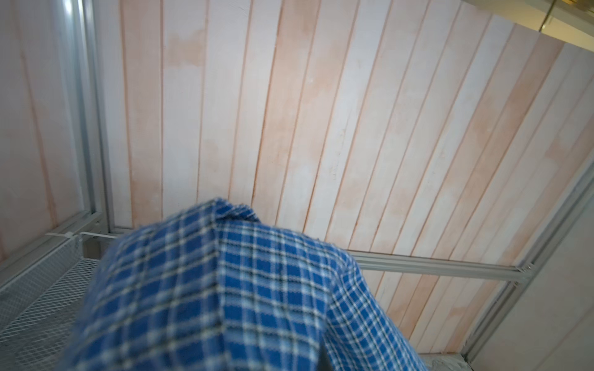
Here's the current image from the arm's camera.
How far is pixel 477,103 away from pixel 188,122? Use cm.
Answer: 64.3
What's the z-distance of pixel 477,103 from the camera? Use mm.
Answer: 487
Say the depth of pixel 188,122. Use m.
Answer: 0.398
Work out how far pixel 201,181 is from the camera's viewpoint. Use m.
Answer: 0.439
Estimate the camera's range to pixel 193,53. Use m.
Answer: 0.362
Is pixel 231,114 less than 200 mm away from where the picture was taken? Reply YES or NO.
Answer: NO
